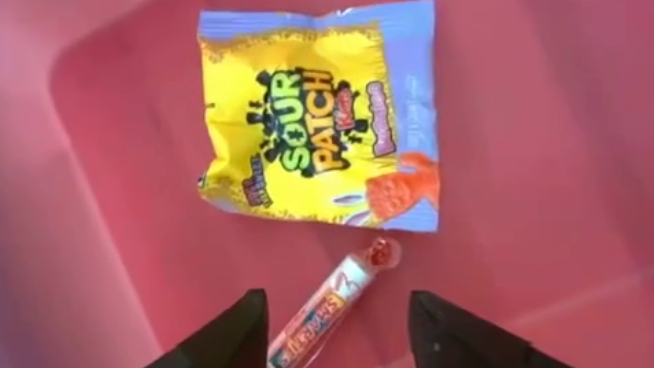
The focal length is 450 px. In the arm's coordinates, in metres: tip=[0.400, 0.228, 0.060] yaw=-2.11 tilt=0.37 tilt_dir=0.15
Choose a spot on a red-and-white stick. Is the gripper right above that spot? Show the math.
Red-and-white stick: pixel (317, 324)
Going straight down, the gripper lands at: (363, 273)
Error right in the image ~ -0.017 m
Error up in the image ~ -0.020 m
Image right, in the arm's axes = (cos(yaw), sin(yaw)) = (cos(-2.11), sin(-2.11)) = (-0.513, -0.858)
Image up, in the arm's axes = (-sin(yaw), cos(yaw)) = (0.858, -0.513)
Move = error right * image right + error up * image up = -0.017 * (-0.513, -0.858) + (-0.020) * (0.858, -0.513) = (-0.008, 0.025) m
Goal = tip + move = (0.400, 0.228) + (-0.008, 0.025) = (0.392, 0.253) m
Distance to move = sqrt((-0.008)**2 + 0.025**2) = 0.026 m
Lined up (within 0.02 m)? 0.026 >= 0.02, so no
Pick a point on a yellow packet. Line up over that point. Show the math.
Yellow packet: pixel (317, 117)
Going straight down, the gripper lands at: (363, 273)
Error right in the image ~ -0.015 m
Error up in the image ~ 0.054 m
Image right, in the arm's axes = (cos(yaw), sin(yaw)) = (cos(-2.11), sin(-2.11)) = (-0.513, -0.858)
Image up, in the arm's axes = (-sin(yaw), cos(yaw)) = (0.858, -0.513)
Move = error right * image right + error up * image up = -0.015 * (-0.513, -0.858) + 0.054 * (0.858, -0.513) = (0.054, -0.015) m
Goal = tip + move = (0.400, 0.228) + (0.054, -0.015) = (0.454, 0.213) m
Distance to move = sqrt(0.054**2 + (-0.015)**2) = 0.056 m
Lined up to begin with (within 0.02 m)? 0.056 >= 0.02, so no
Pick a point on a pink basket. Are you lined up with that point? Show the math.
Pink basket: pixel (571, 159)
Going straight down, the gripper lands at: (363, 273)
Error right in the image ~ 0.070 m
Error up in the image ~ 0.041 m
Image right, in the arm's axes = (cos(yaw), sin(yaw)) = (cos(-2.11), sin(-2.11)) = (-0.513, -0.858)
Image up, in the arm's axes = (-sin(yaw), cos(yaw)) = (0.858, -0.513)
Move = error right * image right + error up * image up = 0.070 * (-0.513, -0.858) + 0.041 * (0.858, -0.513) = (-0.001, -0.081) m
Goal = tip + move = (0.400, 0.228) + (-0.001, -0.081) = (0.399, 0.147) m
Distance to move = sqrt((-0.001)**2 + (-0.081)**2) = 0.081 m
Lined up (within 0.02 m)? 0.081 >= 0.02, so no
